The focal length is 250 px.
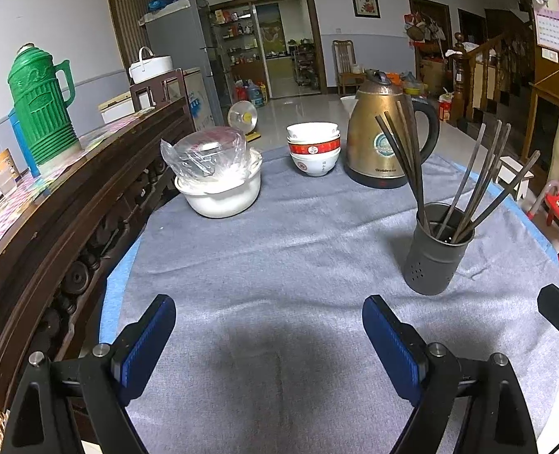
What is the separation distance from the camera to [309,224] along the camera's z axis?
0.448 metres

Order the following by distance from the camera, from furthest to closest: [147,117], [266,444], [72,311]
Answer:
[147,117] > [72,311] > [266,444]

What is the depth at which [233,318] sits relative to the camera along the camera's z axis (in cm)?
31.9

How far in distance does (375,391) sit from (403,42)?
17.287ft

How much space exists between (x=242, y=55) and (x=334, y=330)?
4.713m

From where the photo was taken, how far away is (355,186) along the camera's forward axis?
528 mm

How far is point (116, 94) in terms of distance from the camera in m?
1.654

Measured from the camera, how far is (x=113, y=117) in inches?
53.69

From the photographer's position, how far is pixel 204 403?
23.0cm

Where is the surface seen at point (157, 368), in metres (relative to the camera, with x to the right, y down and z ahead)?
(-0.156, 0.185, 0.266)

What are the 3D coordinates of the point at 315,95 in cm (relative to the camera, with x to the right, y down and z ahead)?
(67.3, -236.4, 411.2)

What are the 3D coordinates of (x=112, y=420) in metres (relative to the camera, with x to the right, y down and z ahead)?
(-0.040, 0.048, 0.038)

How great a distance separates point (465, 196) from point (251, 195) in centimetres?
46.8

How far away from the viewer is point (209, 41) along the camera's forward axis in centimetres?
232.7

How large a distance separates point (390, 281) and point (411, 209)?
187 mm

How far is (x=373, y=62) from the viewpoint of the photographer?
12.058 ft

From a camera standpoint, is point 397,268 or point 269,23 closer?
point 397,268

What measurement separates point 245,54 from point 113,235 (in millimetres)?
4494

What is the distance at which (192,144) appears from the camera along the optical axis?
0.420 meters

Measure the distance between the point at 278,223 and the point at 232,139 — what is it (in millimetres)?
173

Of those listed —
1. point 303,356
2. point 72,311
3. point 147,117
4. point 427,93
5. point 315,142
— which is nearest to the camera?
point 303,356

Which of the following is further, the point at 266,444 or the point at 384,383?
the point at 384,383

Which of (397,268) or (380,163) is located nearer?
(397,268)
